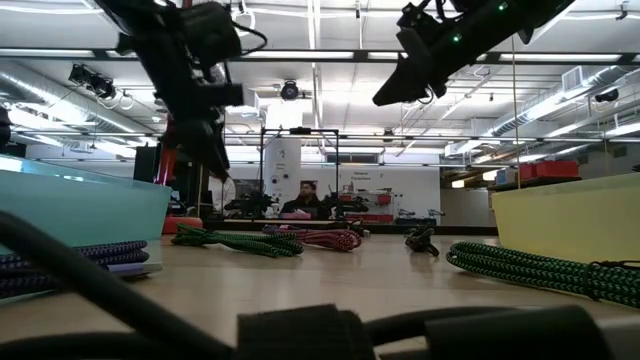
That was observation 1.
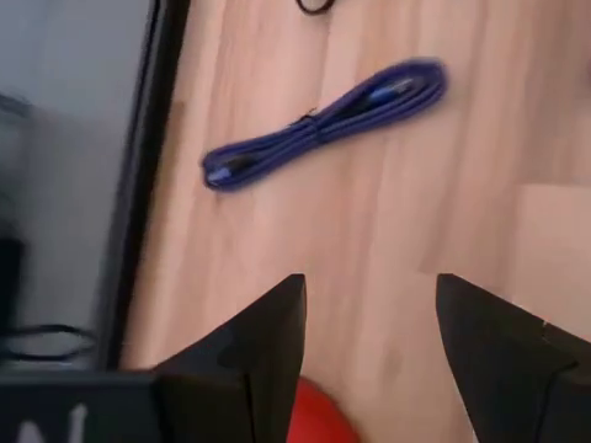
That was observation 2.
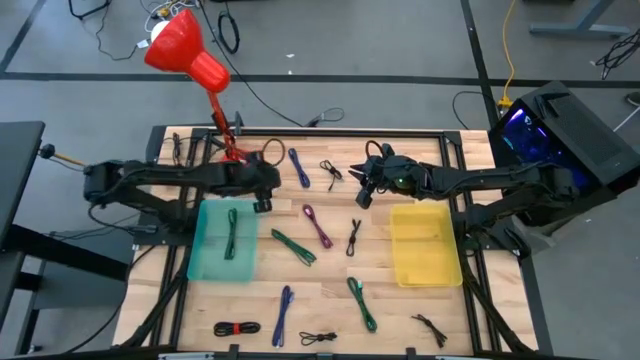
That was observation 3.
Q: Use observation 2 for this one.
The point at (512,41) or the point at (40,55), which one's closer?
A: The point at (512,41), I think.
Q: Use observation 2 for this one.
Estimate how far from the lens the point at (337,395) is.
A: It's about 0.216 m away.
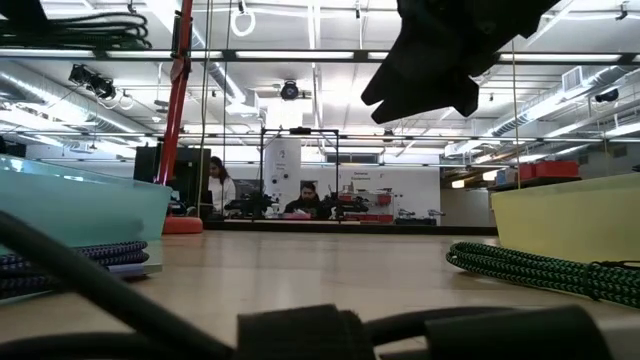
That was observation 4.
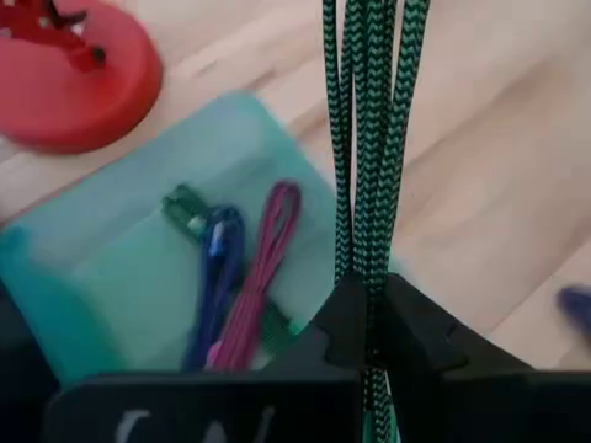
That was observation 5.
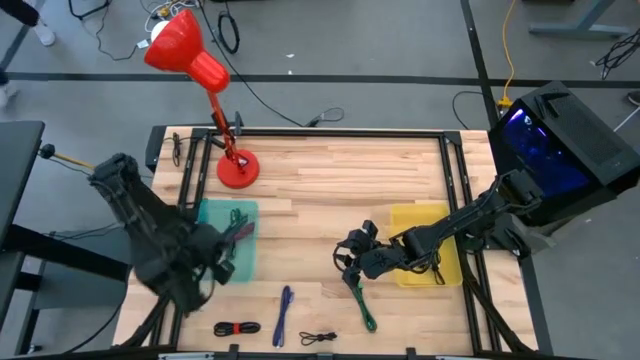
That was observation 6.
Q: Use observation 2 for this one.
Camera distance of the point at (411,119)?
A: I'd say 0.210 m.
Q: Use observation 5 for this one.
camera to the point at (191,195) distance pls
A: It's about 0.313 m away.
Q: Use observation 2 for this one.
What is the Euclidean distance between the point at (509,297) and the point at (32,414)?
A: 0.183 m or so.
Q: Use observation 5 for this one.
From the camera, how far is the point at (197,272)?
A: That's 0.310 m.
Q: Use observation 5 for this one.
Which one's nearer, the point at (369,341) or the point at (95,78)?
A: Going with the point at (369,341).
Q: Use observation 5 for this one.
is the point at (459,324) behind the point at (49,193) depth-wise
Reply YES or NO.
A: NO
